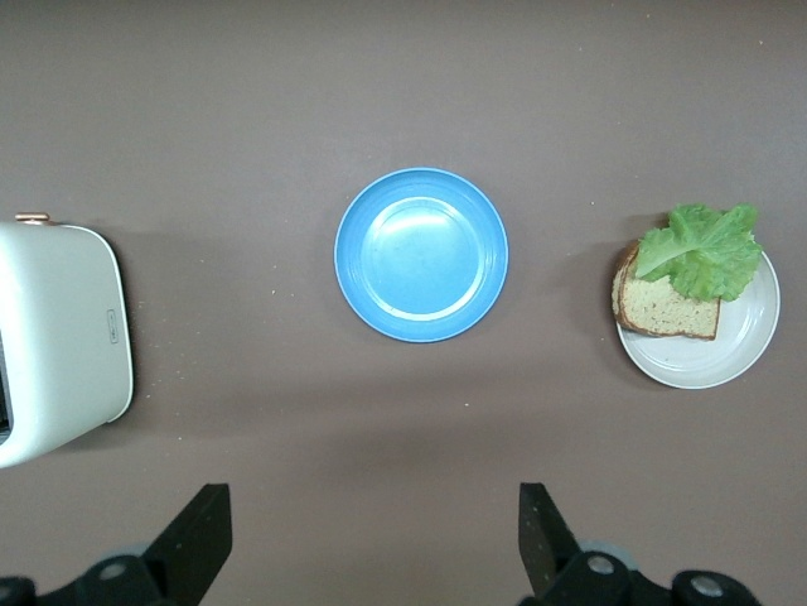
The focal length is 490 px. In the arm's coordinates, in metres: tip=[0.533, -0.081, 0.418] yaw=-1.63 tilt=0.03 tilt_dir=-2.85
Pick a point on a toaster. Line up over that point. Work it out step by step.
Toaster: at (66, 350)
Spot straight below the gripper: (395, 318)
Error right in the image ≈ -0.310 m
Error up in the image ≈ -0.006 m
Image right, in the arm's axes = (cos(yaw), sin(yaw)) = (cos(-1.63), sin(-1.63)) = (-0.059, -0.998)
Image up, in the arm's axes = (-sin(yaw), cos(yaw)) = (0.998, -0.059)
Move = error right × image right + error up × image up = -0.310 × (-0.059, -0.998) + (-0.006) × (0.998, -0.059) = (0.012, 0.310) m
Target = tip + move = (0.533, -0.081) + (0.012, 0.310) = (0.545, 0.229) m
Length of the move = √(0.012² + 0.310²) = 0.310 m
Lined up before moving (within 0.02 m)? 0.310 ≥ 0.02, so no
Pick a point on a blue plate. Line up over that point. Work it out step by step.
Blue plate: at (421, 239)
Spot straight below the gripper: (395, 318)
Error right in the image ≈ 0.034 m
Error up in the image ≈ 0.093 m
Image right, in the arm's axes = (cos(yaw), sin(yaw)) = (cos(-1.63), sin(-1.63)) = (-0.059, -0.998)
Image up, in the arm's axes = (-sin(yaw), cos(yaw)) = (0.998, -0.059)
Move = error right × image right + error up × image up = 0.034 × (-0.059, -0.998) + 0.093 × (0.998, -0.059) = (0.091, -0.039) m
Target = tip + move = (0.533, -0.081) + (0.091, -0.039) = (0.624, -0.120) m
Length of the move = √(0.091² + (-0.039)²) = 0.099 m
Lined up before moving (within 0.02 m)? 0.099 ≥ 0.02, so no
